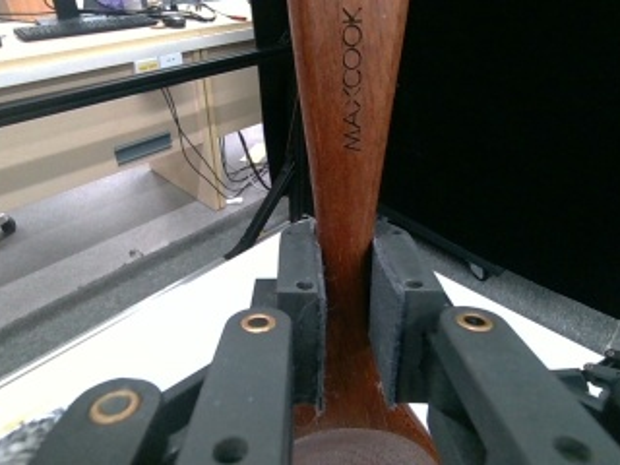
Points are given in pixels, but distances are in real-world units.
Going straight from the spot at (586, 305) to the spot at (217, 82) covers 1404 mm.
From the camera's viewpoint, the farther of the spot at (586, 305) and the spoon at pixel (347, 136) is the spot at (586, 305).
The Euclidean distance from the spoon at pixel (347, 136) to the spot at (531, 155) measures 1252 mm.
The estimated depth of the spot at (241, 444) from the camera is 48 mm.
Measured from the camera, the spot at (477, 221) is 1399 mm away.
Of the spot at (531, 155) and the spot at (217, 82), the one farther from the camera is the spot at (217, 82).
